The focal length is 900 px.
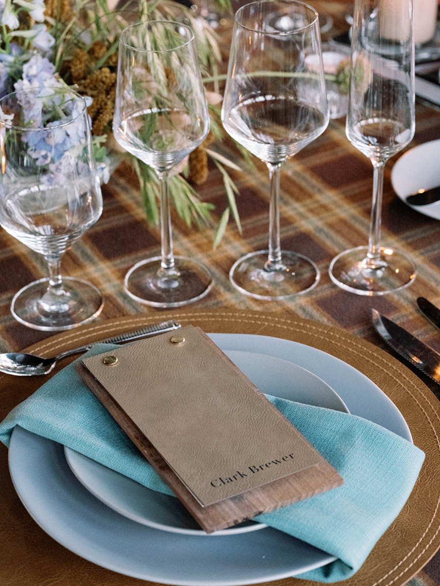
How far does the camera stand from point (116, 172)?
1.32 metres

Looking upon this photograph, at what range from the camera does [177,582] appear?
65cm

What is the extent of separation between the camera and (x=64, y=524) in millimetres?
706

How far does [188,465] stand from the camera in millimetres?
686

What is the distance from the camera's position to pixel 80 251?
116cm

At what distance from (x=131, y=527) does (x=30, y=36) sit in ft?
2.27

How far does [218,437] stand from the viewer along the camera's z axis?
716 millimetres

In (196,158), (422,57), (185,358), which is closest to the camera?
(185,358)

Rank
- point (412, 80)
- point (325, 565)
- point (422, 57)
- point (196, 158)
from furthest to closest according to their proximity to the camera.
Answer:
point (422, 57)
point (196, 158)
point (412, 80)
point (325, 565)

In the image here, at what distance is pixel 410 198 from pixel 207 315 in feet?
1.17

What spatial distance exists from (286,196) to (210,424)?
58 cm

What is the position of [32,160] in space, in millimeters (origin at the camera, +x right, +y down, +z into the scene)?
(-189, -134, 909)

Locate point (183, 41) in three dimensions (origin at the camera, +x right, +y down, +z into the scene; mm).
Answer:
(-42, -291, 1050)

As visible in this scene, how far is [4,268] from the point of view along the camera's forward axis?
3.72 ft

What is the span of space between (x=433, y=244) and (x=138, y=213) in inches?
15.6

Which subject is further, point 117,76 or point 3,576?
point 117,76

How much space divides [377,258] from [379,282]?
47 millimetres

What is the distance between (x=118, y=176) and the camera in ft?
4.31

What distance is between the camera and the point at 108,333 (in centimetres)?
97

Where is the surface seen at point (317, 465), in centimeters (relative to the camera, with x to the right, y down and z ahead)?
(7, 13, 69)

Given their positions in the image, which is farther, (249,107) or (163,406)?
(249,107)

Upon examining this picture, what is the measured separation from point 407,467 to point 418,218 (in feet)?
1.73
